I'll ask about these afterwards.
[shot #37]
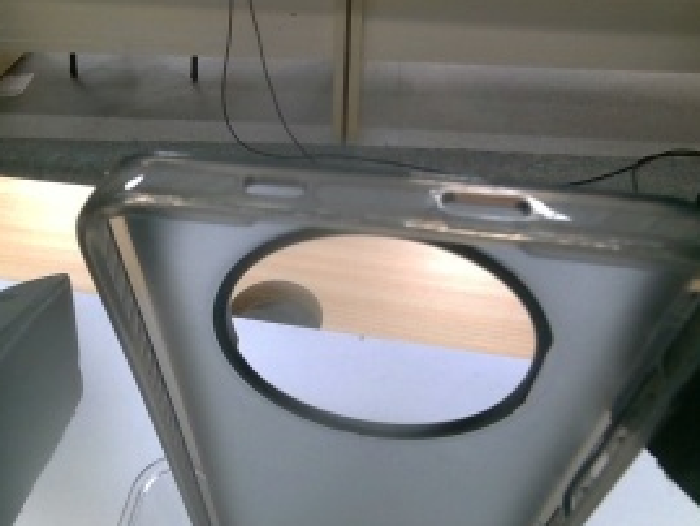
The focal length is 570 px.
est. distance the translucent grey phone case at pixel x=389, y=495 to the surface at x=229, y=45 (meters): 1.37
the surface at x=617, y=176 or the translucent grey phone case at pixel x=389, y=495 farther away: surface at x=617, y=176
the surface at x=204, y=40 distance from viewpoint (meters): 1.31
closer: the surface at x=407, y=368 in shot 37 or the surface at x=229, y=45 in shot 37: surface at x=407, y=368 in shot 37
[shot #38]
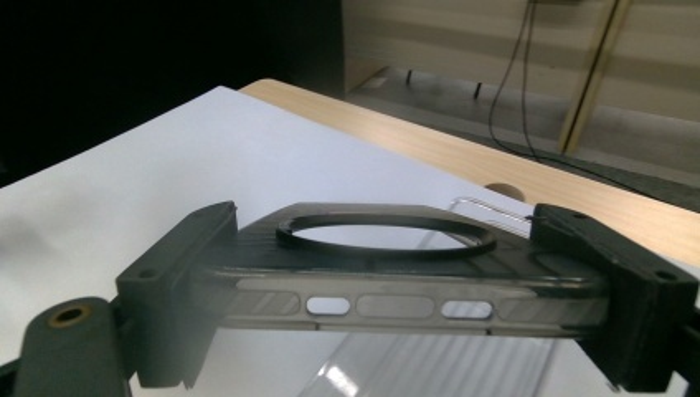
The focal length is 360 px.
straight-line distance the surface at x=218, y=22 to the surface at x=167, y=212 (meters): 0.81
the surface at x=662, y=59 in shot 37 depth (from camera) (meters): 1.30
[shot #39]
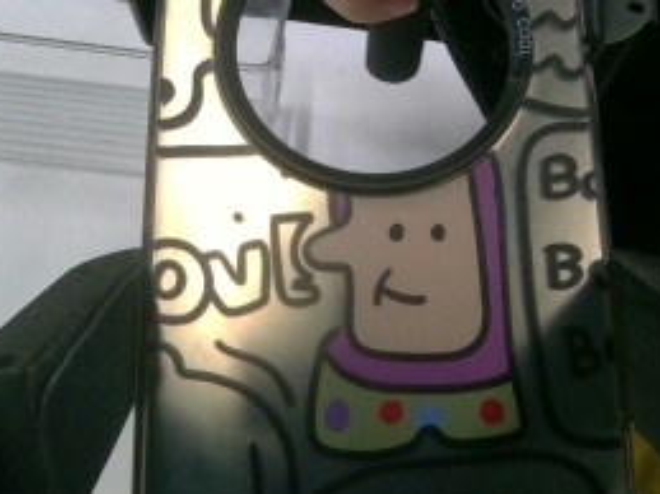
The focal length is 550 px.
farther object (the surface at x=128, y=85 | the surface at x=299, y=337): surface at x=128, y=85
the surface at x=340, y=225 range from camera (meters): 0.08
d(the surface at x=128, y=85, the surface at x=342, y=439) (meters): 0.35
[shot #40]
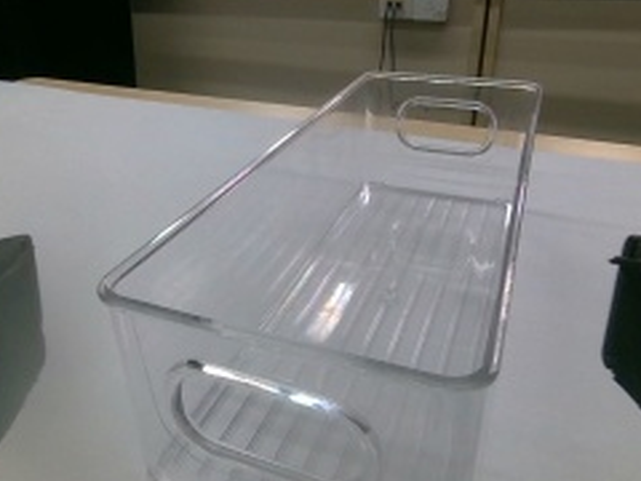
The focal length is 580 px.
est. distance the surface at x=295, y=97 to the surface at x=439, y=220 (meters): 1.42
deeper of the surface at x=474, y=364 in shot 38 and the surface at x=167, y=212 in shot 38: surface at x=167, y=212 in shot 38
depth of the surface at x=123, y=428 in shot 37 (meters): 0.22
